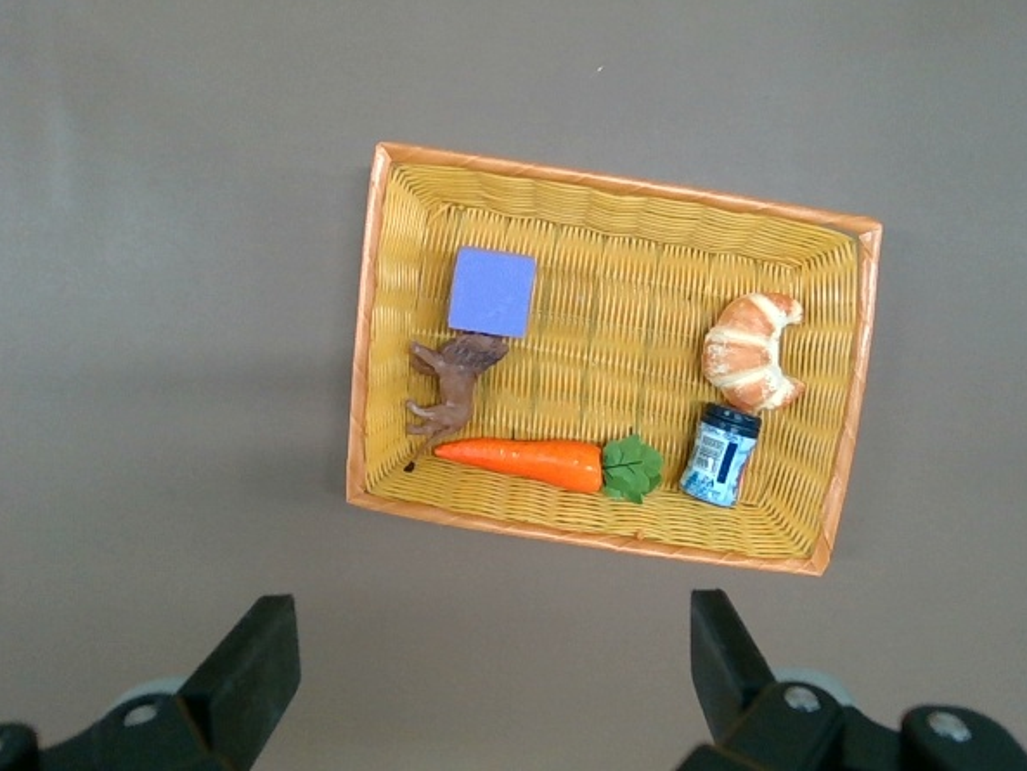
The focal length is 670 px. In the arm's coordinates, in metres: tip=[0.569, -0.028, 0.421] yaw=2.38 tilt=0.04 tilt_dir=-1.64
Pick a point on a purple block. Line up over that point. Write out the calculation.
Purple block: at (492, 281)
Spot straight below the gripper: (534, 384)
Gap right in the picture ≈ -0.029 m
Gap up in the picture ≈ 0.087 m
Picture right, in the arm's axes = (cos(yaw), sin(yaw)) = (cos(2.38), sin(2.38)) = (-0.724, 0.690)
Picture up, in the arm's axes = (-sin(yaw), cos(yaw)) = (-0.690, -0.724)
Move = gap right × picture right + gap up × picture up = -0.029 × (-0.724, 0.690) + 0.087 × (-0.690, -0.724) = (-0.039, -0.083) m
Target = tip + move = (0.569, -0.028) + (-0.039, -0.083) = (0.530, -0.111) m
Distance to move = √((-0.039)² + (-0.083)²) = 0.092 m
Lined up before moving (within 0.02 m)? 0.092 ≥ 0.02, so no
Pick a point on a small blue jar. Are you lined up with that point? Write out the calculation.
Small blue jar: at (728, 434)
Spot straight below the gripper: (534, 384)
Gap right in the picture ≈ 0.158 m
Gap up in the picture ≈ -0.036 m
Picture right, in the arm's axes = (cos(yaw), sin(yaw)) = (cos(2.38), sin(2.38)) = (-0.724, 0.690)
Picture up, in the arm's axes = (-sin(yaw), cos(yaw)) = (-0.690, -0.724)
Move = gap right × picture right + gap up × picture up = 0.158 × (-0.724, 0.690) + (-0.036) × (-0.690, -0.724) = (-0.090, 0.135) m
Target = tip + move = (0.569, -0.028) + (-0.090, 0.135) = (0.479, 0.107) m
Distance to move = √((-0.090)² + 0.135²) = 0.162 m
Lined up (within 0.02 m)? 0.162 ≥ 0.02, so no
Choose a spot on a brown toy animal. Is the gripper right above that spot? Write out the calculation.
Brown toy animal: at (470, 354)
Spot straight below the gripper: (534, 384)
Gap right in the picture ≈ -0.052 m
Gap up in the picture ≈ 0.030 m
Picture right, in the arm's axes = (cos(yaw), sin(yaw)) = (cos(2.38), sin(2.38)) = (-0.724, 0.690)
Picture up, in the arm's axes = (-sin(yaw), cos(yaw)) = (-0.690, -0.724)
Move = gap right × picture right + gap up × picture up = -0.052 × (-0.724, 0.690) + 0.030 × (-0.690, -0.724) = (0.017, -0.058) m
Target = tip + move = (0.569, -0.028) + (0.017, -0.058) = (0.586, -0.086) m
Distance to move = √(0.017² + (-0.058)²) = 0.060 m
Lined up (within 0.02 m)? 0.060 ≥ 0.02, so no
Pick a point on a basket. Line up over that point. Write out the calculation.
Basket: at (643, 260)
Spot straight below the gripper: (534, 384)
Gap right in the picture ≈ 0.093 m
Gap up in the picture ≈ 0.105 m
Picture right, in the arm's axes = (cos(yaw), sin(yaw)) = (cos(2.38), sin(2.38)) = (-0.724, 0.690)
Picture up, in the arm's axes = (-sin(yaw), cos(yaw)) = (-0.690, -0.724)
Move = gap right × picture right + gap up × picture up = 0.093 × (-0.724, 0.690) + 0.105 × (-0.690, -0.724) = (-0.140, -0.012) m
Target = tip + move = (0.569, -0.028) + (-0.140, -0.012) = (0.429, -0.040) m
Distance to move = √((-0.140)² + (-0.012)²) = 0.141 m
Lined up before moving (within 0.02 m)? 0.141 ≥ 0.02, so no
